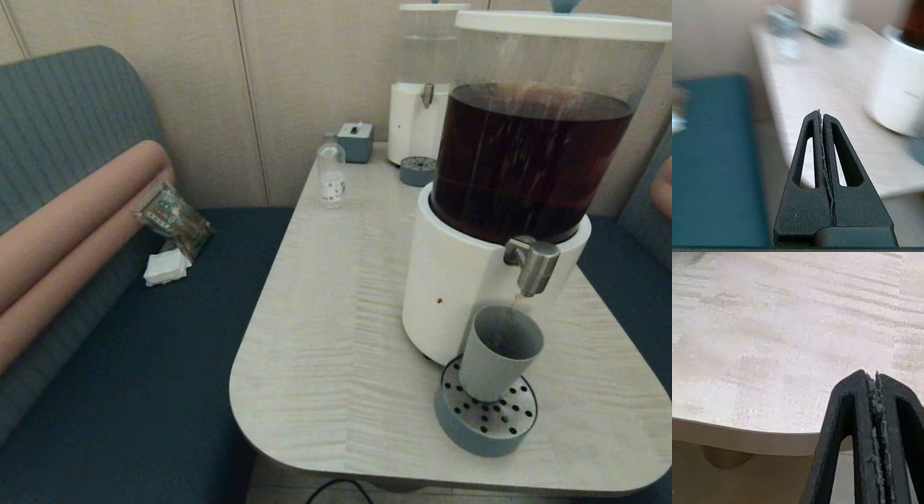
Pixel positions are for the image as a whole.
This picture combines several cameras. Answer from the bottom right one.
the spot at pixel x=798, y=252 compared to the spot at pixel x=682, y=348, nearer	the spot at pixel x=682, y=348
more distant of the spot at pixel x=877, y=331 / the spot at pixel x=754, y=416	the spot at pixel x=877, y=331
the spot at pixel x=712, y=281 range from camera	36.7 cm
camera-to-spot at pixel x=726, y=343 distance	32.6 cm
